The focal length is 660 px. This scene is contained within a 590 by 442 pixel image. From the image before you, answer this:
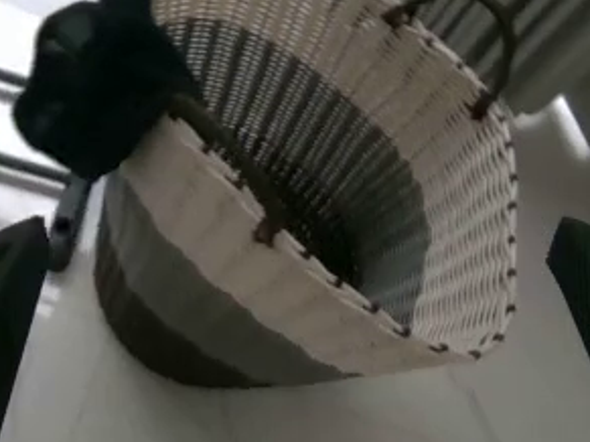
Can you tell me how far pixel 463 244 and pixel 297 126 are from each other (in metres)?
0.292

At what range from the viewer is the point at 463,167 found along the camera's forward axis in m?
0.733

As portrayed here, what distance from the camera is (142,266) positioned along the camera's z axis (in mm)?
714

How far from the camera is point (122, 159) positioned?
59.0cm

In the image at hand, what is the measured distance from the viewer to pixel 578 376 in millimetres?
1173

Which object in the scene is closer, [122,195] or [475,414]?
[122,195]

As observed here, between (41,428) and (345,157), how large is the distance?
0.527 metres

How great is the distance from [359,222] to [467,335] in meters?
0.298

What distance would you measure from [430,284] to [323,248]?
8.81 inches

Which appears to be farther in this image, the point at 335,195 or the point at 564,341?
the point at 564,341

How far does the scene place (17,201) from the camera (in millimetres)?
919

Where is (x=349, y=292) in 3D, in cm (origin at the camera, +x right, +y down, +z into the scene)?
(4.5, 6.0, 54.3)

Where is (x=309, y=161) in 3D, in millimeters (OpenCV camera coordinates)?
(19, -80, 901)

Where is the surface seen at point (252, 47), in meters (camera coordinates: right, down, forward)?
(-0.053, -0.217, 0.832)

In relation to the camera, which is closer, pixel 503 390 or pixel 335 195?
pixel 335 195

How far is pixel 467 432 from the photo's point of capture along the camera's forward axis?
103.9 centimetres

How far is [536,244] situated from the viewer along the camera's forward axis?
127.1 centimetres

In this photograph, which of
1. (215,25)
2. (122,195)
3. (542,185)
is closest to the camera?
(122,195)

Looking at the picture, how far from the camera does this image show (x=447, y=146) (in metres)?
0.754

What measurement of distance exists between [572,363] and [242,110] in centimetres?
74.9

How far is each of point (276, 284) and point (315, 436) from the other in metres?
0.447

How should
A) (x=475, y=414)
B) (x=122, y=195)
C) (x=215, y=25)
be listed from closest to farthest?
(x=122, y=195), (x=215, y=25), (x=475, y=414)

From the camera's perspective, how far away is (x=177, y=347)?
2.593 feet
